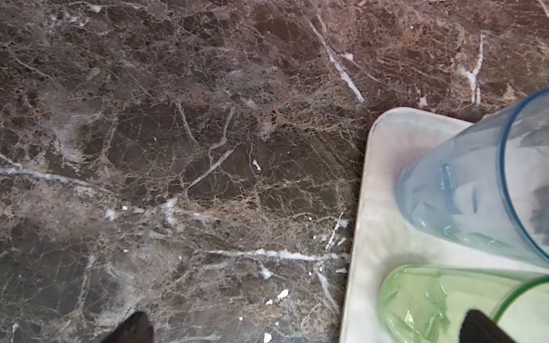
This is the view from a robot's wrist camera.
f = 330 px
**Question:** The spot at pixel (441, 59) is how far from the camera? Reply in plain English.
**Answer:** Around 299 mm.

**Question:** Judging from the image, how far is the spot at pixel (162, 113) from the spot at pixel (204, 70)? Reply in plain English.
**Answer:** I'd say 48 mm.

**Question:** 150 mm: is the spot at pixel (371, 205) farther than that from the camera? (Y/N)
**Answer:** Y

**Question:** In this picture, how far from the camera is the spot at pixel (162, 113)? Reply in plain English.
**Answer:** Roughly 278 mm from the viewpoint.

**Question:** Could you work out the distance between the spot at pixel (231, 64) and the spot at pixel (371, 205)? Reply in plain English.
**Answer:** Somewhere around 163 mm.

